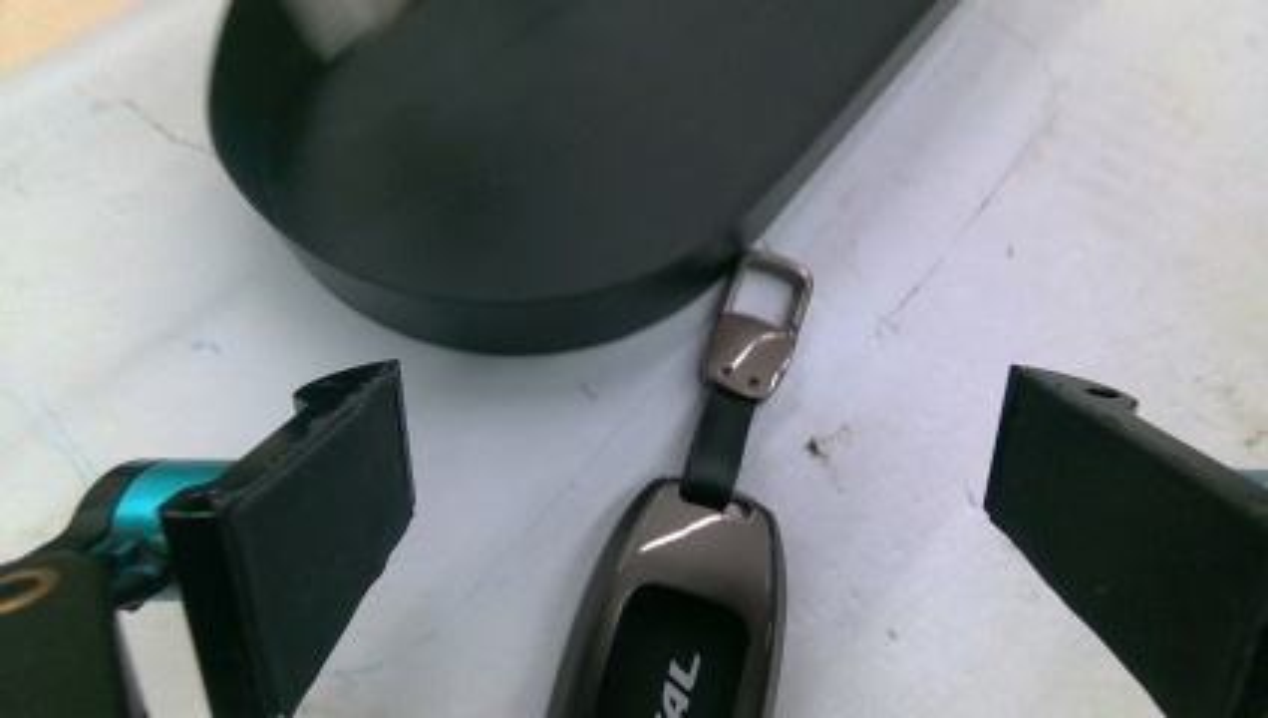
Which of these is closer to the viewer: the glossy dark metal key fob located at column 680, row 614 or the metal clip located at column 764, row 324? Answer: I'd say the glossy dark metal key fob.
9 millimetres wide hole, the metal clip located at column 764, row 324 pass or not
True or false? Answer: False.
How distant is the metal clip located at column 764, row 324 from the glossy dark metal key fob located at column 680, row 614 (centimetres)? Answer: Around 7 centimetres, point to point.
